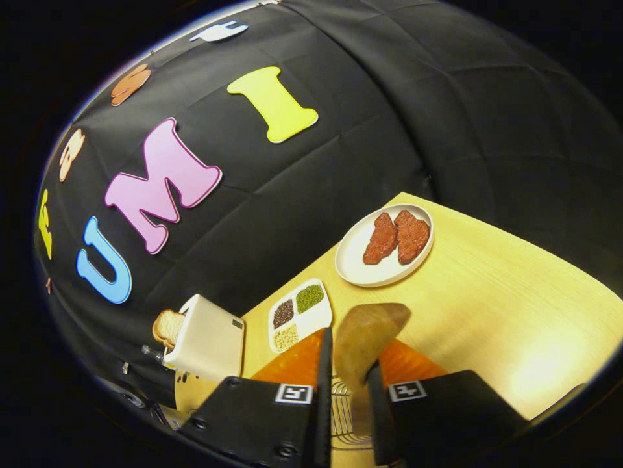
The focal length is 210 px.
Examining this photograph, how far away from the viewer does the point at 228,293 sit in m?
0.613

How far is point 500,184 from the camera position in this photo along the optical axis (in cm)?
47.1

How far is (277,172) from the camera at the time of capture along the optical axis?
1.816 ft

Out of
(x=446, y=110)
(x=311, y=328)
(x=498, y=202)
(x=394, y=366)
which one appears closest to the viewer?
(x=394, y=366)

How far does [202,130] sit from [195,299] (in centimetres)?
50.4

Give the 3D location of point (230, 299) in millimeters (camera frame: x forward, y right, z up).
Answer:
(621, -277, -239)

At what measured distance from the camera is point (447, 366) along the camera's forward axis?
14.9 centimetres

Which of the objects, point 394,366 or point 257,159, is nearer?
point 394,366

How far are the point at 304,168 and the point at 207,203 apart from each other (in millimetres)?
298

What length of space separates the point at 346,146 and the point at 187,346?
716mm

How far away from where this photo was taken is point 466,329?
0.169 m

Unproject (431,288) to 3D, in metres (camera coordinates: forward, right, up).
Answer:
(0.253, 0.171, -0.089)

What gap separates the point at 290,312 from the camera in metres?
0.405

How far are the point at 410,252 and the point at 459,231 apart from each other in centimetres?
10.3

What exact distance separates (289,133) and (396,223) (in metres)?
0.407

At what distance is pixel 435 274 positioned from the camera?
26.5cm

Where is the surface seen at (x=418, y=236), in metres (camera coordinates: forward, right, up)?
(0.320, 0.181, -0.005)

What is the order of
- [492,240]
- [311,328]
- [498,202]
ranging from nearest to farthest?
1. [492,240]
2. [311,328]
3. [498,202]

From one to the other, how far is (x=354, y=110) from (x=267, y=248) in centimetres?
56.3

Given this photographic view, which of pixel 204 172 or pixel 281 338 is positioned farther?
pixel 204 172

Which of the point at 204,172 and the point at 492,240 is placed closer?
the point at 492,240

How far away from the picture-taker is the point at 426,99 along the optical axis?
0.460 m

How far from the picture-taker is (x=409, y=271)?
286 mm
